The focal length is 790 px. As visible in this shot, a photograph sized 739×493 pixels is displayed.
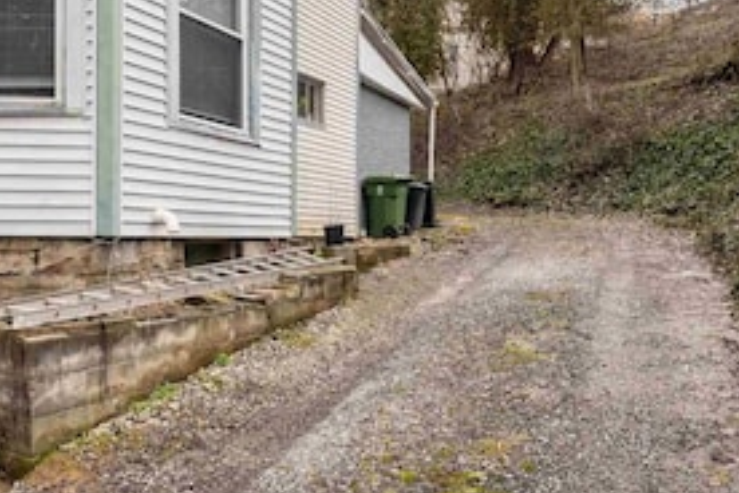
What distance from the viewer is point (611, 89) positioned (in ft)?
66.3

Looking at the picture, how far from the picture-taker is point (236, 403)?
4.74 m

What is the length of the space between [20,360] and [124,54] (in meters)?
2.44

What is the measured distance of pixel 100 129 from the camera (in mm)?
5211

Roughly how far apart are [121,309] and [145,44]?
6.72 ft

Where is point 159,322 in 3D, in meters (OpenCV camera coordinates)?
(-1.31, 0.47, 4.74)

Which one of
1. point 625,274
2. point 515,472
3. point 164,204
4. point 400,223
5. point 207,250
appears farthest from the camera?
point 400,223

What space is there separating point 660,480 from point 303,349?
274cm

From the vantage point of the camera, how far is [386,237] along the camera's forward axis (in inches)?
461

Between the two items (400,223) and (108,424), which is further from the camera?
(400,223)

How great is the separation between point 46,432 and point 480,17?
60.9 feet

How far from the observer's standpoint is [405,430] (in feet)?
14.0

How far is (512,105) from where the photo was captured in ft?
69.6

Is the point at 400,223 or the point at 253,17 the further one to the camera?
the point at 400,223

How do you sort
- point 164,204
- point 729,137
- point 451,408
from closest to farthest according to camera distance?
point 451,408 < point 164,204 < point 729,137

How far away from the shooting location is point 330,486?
361 centimetres

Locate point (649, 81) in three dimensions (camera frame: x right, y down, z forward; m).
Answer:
(6.12, -3.77, 19.92)

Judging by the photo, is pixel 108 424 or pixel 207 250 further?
pixel 207 250

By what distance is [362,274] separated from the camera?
28.4 ft

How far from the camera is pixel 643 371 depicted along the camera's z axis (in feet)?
17.3

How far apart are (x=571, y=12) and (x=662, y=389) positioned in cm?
1462

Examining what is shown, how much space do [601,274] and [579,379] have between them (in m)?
3.74

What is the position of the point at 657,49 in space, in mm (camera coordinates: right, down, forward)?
(7277, -5211, 23066)
